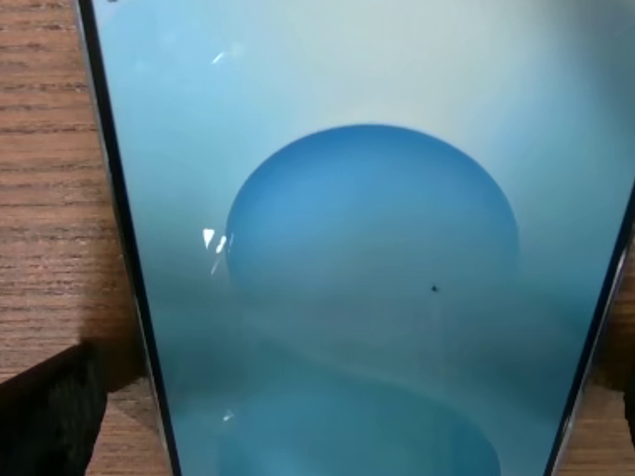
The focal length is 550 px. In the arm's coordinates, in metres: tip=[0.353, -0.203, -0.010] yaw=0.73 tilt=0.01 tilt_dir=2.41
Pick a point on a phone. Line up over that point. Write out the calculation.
Phone: pixel (387, 215)
Spot straight below the gripper: (365, 374)
Error right in the image ≈ 0.003 m
Error up in the image ≈ 0.035 m
Image right, in the arm's axes = (cos(yaw), sin(yaw)) = (cos(0.73), sin(0.73)) = (0.745, 0.667)
Image up, in the arm's axes = (-sin(yaw), cos(yaw)) = (-0.667, 0.745)
Move = error right × image right + error up × image up = 0.003 × (0.745, 0.667) + 0.035 × (-0.667, 0.745) = (-0.021, 0.028) m
Target = tip + move = (0.353, -0.203) + (-0.021, 0.028) = (0.332, -0.175) m
Length of the move = √((-0.021)² + 0.028²) = 0.035 m
Lined up before the move (within 0.02 m)? 0.035 ≥ 0.02, so no
